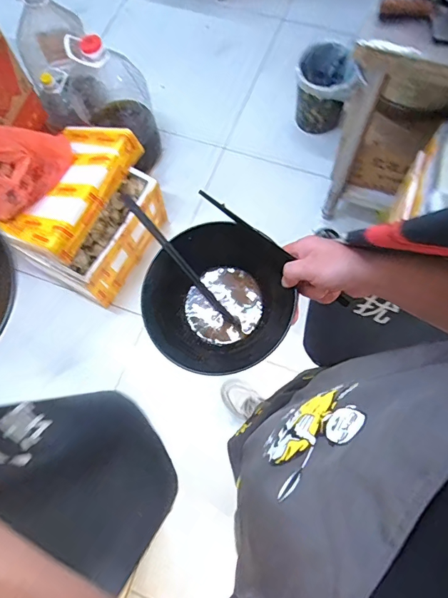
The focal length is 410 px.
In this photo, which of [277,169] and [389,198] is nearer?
[389,198]

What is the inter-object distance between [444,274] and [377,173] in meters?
0.998

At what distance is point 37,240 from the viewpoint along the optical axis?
112.0cm

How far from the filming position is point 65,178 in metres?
1.209

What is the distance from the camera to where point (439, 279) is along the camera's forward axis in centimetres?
42.4

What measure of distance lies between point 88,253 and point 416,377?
1.176m

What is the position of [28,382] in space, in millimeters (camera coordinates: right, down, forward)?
(-664, 283, 1401)

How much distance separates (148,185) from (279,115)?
67.8 cm

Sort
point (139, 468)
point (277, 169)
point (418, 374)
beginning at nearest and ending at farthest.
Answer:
point (418, 374) < point (139, 468) < point (277, 169)

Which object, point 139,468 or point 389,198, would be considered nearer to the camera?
point 139,468

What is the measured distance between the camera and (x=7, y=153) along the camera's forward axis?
1051 mm

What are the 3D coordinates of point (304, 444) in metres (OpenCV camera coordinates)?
(0.069, 0.124, 0.350)

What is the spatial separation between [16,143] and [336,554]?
3.815 feet

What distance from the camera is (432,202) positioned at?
84.6 centimetres

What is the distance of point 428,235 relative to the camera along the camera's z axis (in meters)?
0.291

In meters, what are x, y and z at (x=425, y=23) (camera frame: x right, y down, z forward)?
(0.412, -0.563, 0.842)

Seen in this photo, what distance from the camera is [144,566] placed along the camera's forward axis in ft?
3.923

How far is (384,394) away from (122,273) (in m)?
1.225

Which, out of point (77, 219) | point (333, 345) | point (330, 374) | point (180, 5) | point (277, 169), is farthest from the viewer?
point (180, 5)

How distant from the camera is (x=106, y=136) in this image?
4.011 ft

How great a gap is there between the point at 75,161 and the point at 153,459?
0.917m

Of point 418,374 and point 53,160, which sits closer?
point 418,374

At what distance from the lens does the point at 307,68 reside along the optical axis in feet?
4.968
